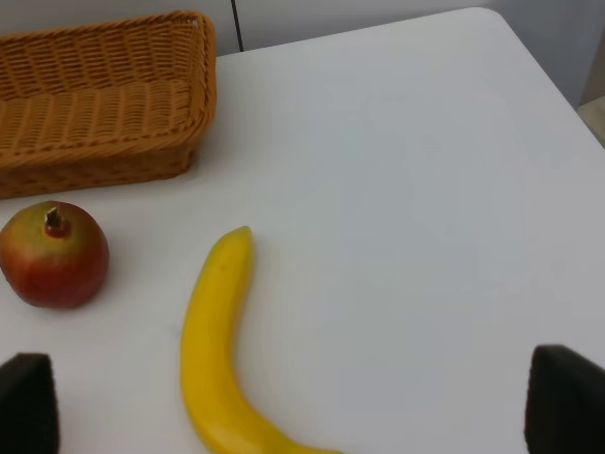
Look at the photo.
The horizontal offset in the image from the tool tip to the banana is 2.5 centimetres to the left.
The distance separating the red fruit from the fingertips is 32.7 centimetres.
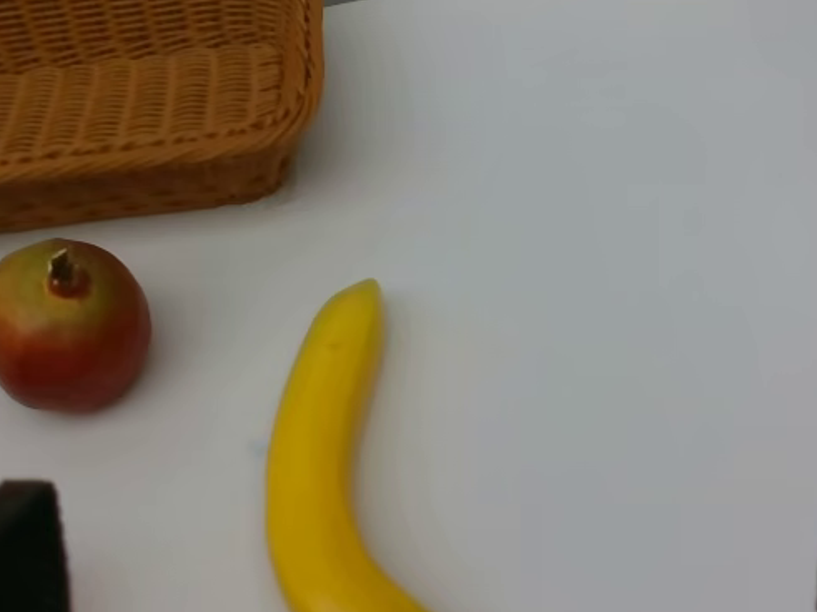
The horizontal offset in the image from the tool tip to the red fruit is 14.6 centimetres to the left.
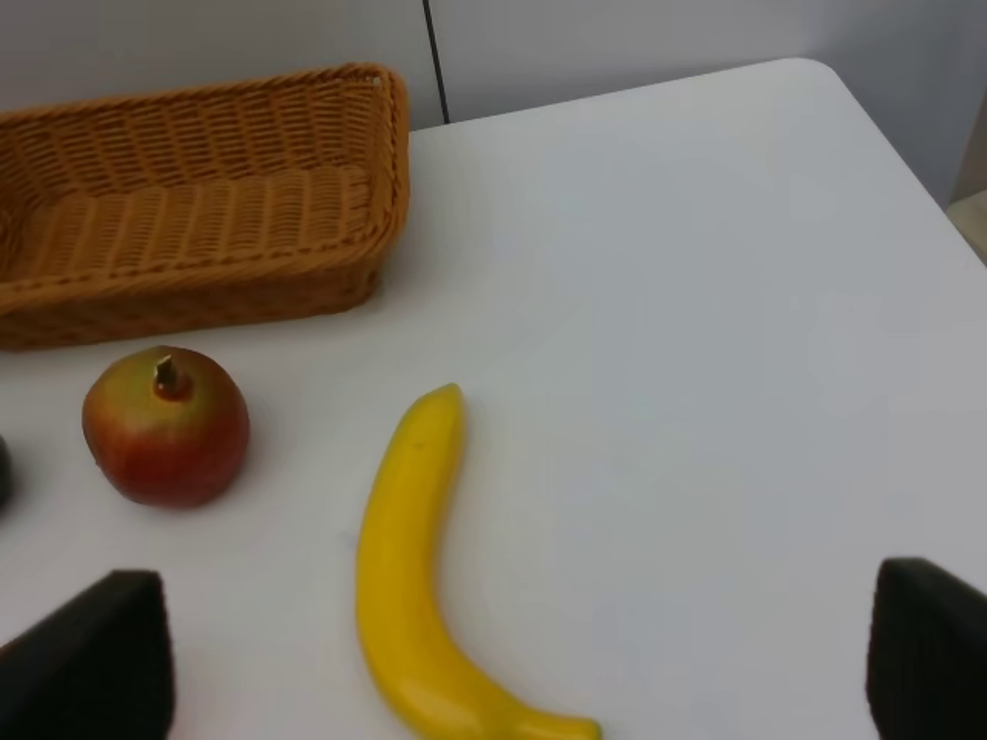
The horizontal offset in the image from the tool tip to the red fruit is 14.6 centimetres to the left.
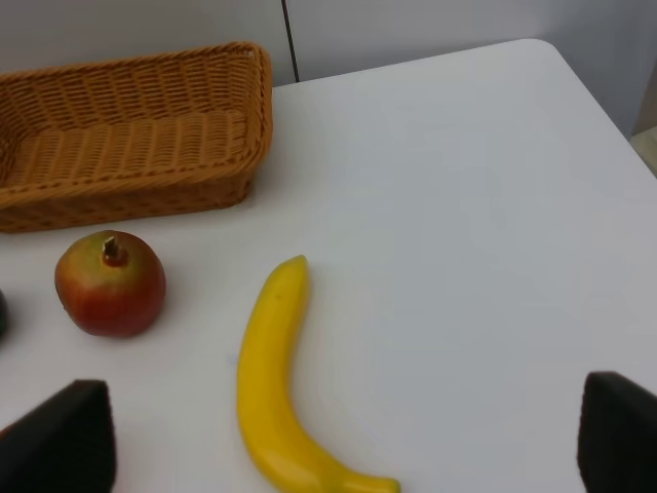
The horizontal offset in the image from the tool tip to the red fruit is 14.6 centimetres to the left.
